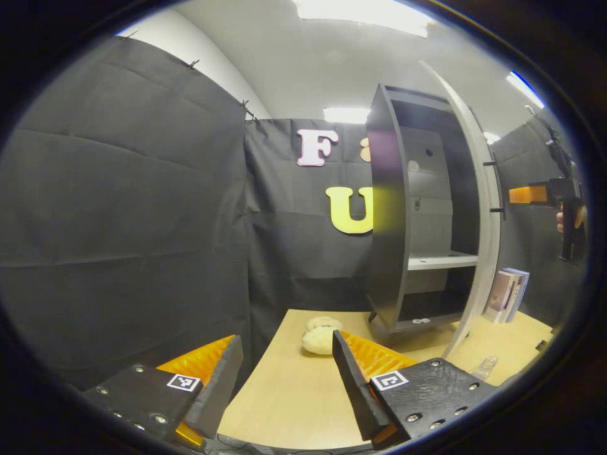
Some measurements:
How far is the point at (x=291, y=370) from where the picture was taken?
about 460 millimeters

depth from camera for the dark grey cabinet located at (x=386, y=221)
about 671 millimeters

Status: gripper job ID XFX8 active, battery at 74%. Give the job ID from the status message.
Job ID XFX8

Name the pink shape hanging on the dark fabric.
It is a letter F.

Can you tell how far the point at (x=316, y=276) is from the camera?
about 1177 millimeters

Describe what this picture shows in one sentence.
A fisheye view shows two black-and-orange gripper fingers over a light wooden table with a pale rounded object on it, near an open dark cabinet and black curtains with colourful letters.

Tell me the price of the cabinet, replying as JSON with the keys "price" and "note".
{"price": null, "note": "The cabinet's price can't be told from the photo."}

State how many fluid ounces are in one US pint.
One US pint contains 16 US fluid ounces.

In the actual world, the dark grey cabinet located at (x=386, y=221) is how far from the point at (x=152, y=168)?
about 901 millimeters

